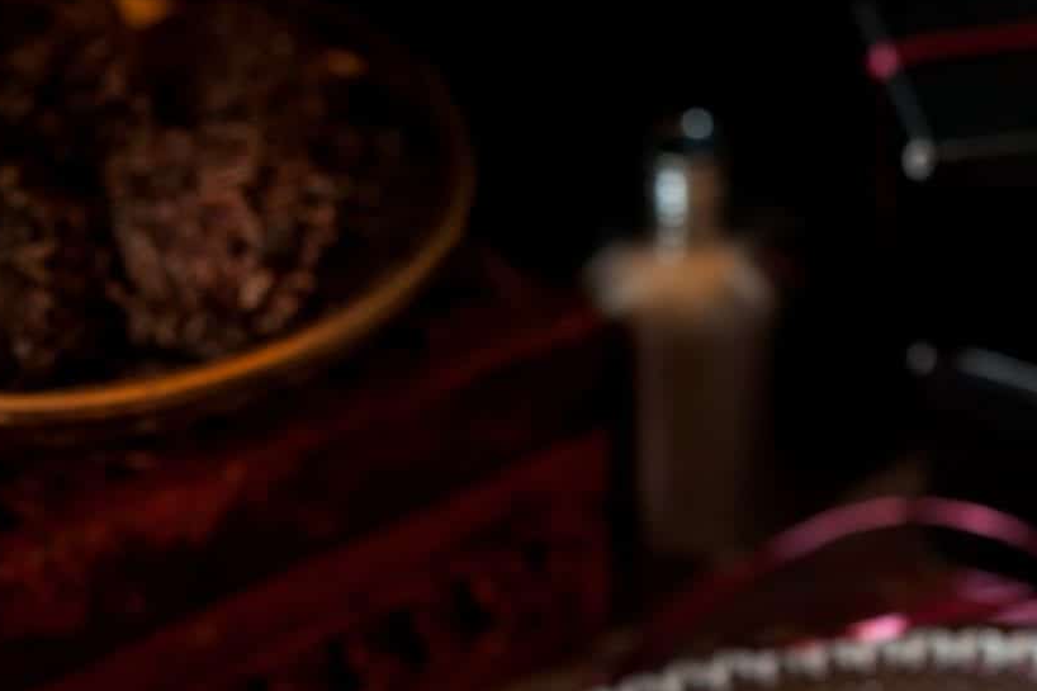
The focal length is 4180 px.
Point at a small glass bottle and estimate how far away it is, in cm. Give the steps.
Position in the image: (694, 353)
Opposite edges: (676, 119), (713, 558)
Apparent span = sqrt((713 - 676)^2 + (558 - 119)^2) = 441 px
Real span: about 7.9 cm
Depth = focal length * real span / apparent span = 4180 * 7.9 / 441 = 74.9 cm
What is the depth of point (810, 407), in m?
0.811
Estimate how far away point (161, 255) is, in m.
0.650
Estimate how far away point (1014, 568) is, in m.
0.750
